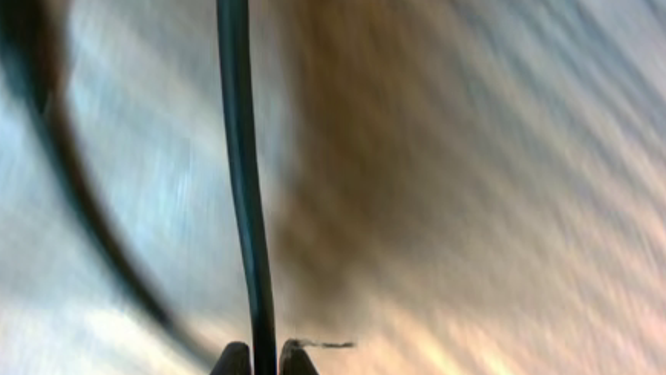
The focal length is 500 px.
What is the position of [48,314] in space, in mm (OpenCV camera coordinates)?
(-70, 31, 114)

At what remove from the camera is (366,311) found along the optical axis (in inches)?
4.34

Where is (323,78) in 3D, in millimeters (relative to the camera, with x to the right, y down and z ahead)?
(-2, -17, 79)

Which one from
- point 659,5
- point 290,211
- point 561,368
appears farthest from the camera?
point 561,368

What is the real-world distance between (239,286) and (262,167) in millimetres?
32

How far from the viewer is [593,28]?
0.074 metres

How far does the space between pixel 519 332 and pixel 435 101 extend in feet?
0.199

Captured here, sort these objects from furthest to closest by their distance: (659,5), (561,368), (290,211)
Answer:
(561,368)
(290,211)
(659,5)

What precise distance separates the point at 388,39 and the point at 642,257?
0.066 meters

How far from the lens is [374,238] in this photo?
98 mm

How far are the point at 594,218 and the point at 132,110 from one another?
84 mm

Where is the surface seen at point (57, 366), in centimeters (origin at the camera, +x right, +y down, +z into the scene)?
(-7.6, 4.9, 12.8)

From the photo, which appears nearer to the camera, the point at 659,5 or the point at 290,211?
the point at 659,5

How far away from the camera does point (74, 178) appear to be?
0.296 feet

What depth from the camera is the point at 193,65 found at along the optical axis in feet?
0.253

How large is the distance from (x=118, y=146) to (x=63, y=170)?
0.014 m

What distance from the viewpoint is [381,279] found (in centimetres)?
10.4

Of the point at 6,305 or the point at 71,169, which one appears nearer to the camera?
the point at 71,169

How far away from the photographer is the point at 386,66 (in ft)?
0.254

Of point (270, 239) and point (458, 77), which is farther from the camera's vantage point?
point (270, 239)

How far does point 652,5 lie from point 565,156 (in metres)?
0.025

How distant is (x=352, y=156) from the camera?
8.7 centimetres

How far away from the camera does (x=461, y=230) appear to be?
0.096 metres
